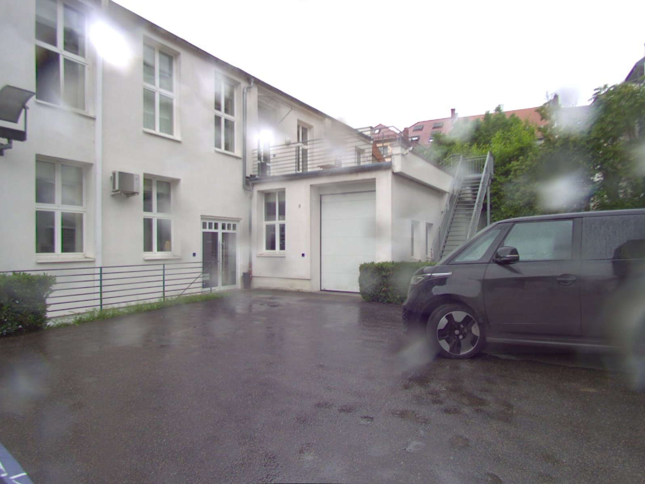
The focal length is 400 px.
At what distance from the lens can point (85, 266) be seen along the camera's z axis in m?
9.88

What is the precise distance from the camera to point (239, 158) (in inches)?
583

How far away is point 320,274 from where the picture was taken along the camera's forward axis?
564 inches

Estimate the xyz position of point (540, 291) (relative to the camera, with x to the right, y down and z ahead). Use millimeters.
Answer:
(2630, 582, 5000)

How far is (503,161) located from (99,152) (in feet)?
60.9

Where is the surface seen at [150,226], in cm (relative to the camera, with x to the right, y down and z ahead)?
(-617, -54, 1412)

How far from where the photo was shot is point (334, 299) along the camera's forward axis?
11.5 metres

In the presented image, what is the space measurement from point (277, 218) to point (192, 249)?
450cm

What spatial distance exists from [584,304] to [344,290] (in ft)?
30.9

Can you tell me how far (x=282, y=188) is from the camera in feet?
47.4

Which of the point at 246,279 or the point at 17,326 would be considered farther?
the point at 246,279

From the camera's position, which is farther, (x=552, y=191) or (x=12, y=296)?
(x=552, y=191)

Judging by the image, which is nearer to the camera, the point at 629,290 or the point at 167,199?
the point at 629,290

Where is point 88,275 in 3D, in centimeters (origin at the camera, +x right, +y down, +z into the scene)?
(-594, 83, 994)

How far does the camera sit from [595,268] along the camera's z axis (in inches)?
188

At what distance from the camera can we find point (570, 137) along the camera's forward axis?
1524 centimetres

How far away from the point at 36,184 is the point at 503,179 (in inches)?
777

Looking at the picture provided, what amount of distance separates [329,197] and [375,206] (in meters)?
1.77

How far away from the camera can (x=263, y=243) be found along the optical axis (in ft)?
50.2

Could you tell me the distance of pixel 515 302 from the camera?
17.0 ft

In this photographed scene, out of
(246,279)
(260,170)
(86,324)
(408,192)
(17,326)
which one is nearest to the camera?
(17,326)

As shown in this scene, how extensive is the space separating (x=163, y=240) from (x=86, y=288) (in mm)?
5767

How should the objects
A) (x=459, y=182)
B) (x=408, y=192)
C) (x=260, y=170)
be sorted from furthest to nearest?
(x=459, y=182), (x=260, y=170), (x=408, y=192)
